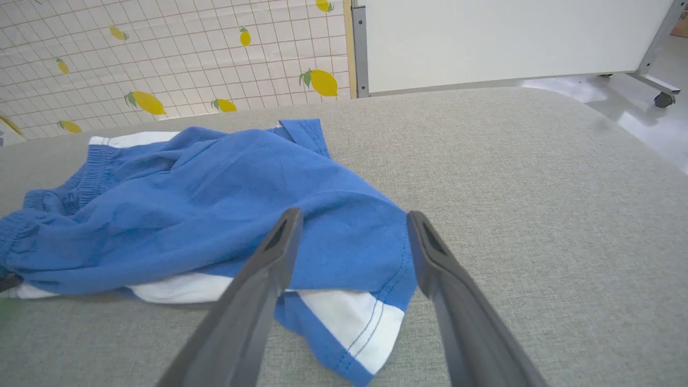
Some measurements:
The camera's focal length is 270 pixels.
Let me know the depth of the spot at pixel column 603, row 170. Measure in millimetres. 231 millimetres
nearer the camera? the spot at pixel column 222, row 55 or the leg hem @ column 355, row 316 the leg hem @ column 355, row 316
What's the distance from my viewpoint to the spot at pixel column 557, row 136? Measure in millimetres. 274 millimetres
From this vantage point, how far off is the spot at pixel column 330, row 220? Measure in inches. 6.3 inches
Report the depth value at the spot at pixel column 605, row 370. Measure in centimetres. 12.5 centimetres
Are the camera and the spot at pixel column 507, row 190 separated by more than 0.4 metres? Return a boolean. false
